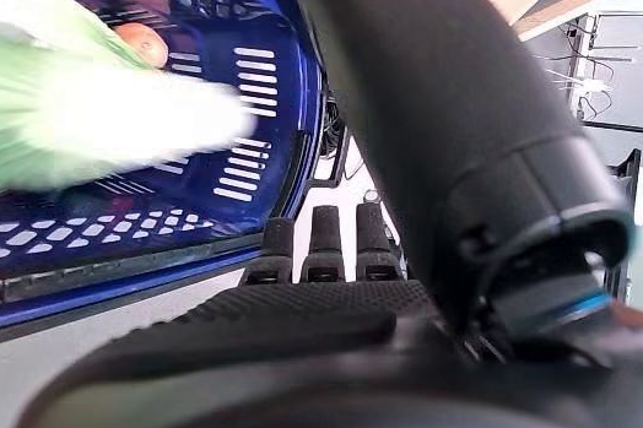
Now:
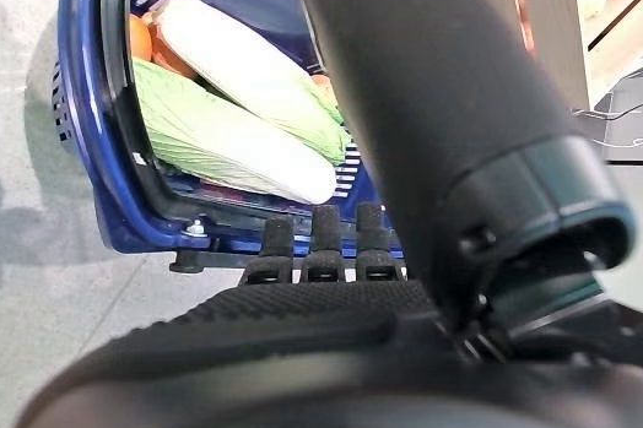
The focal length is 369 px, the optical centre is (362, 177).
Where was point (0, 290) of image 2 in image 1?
out of view
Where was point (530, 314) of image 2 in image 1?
on the gripper
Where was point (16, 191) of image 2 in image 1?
out of view
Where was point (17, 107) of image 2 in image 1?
out of view
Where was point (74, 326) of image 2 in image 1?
out of view
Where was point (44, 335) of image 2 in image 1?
out of view
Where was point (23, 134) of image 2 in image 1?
out of view
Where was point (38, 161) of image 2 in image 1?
out of view
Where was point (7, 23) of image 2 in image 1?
out of view
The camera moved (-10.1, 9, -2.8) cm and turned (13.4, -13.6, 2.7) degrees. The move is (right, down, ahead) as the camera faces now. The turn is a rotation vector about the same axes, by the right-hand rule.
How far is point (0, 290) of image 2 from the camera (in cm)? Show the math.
Match in image 1: out of view, so can't triangulate
Depth by eye ≈ 39.5 cm
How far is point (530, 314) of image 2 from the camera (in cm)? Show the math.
Match in image 1: it moves with the camera, so can't triangulate
Depth by eye ≈ 5.8 cm
